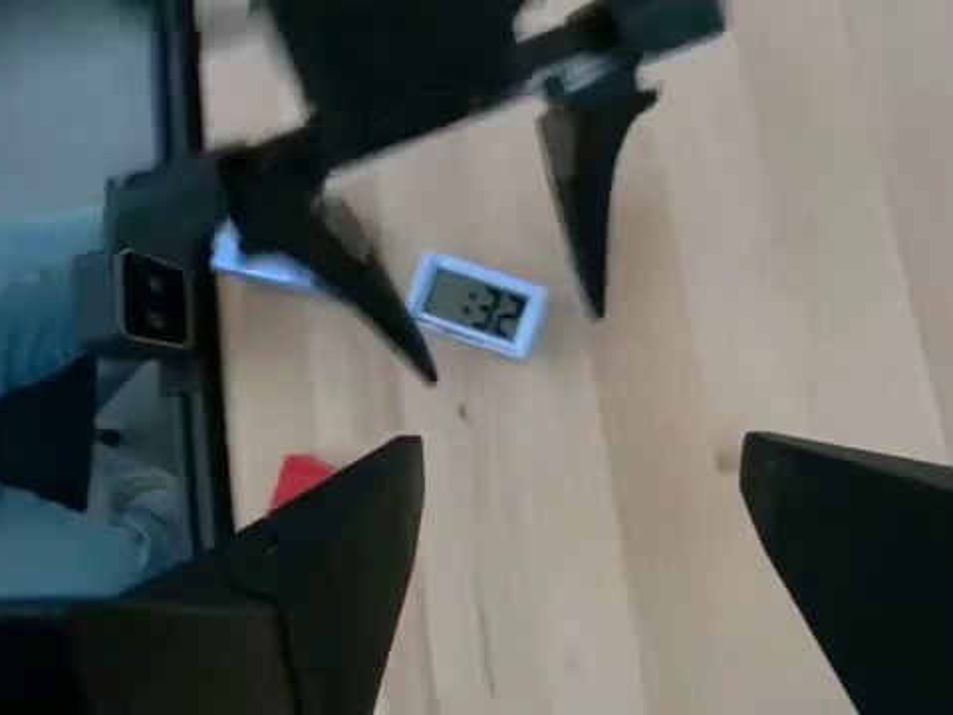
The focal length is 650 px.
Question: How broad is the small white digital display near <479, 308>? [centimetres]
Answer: 3.6 cm

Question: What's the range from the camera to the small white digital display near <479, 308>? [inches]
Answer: 11.8 in

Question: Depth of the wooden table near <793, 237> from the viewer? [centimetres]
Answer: 29.1 cm

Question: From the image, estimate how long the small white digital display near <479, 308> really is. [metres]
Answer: 0.064 m

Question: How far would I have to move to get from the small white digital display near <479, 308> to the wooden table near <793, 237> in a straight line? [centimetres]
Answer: 14.6 cm

